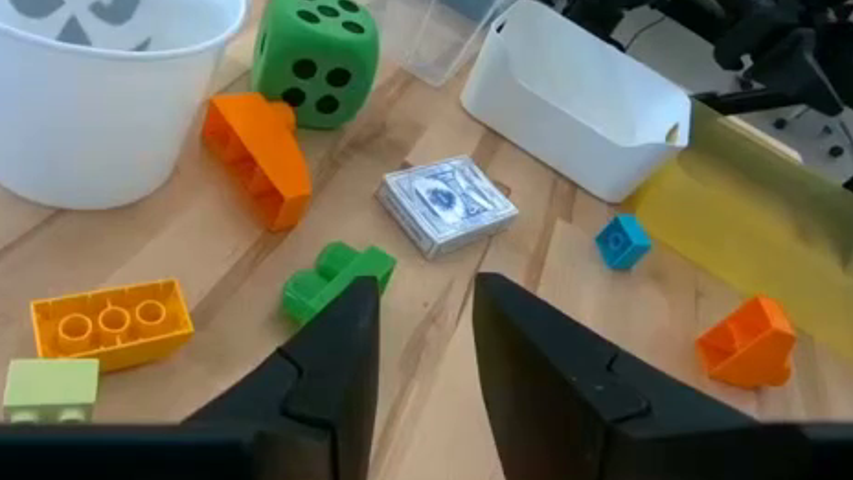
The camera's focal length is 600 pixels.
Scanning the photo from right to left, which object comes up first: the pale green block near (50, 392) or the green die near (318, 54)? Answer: the green die
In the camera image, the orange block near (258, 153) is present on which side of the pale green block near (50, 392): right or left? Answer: right
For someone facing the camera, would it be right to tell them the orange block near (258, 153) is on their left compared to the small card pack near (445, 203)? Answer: no
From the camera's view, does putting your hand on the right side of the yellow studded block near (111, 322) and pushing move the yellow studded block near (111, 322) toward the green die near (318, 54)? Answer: no
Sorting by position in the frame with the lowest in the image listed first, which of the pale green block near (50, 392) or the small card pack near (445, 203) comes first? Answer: the pale green block
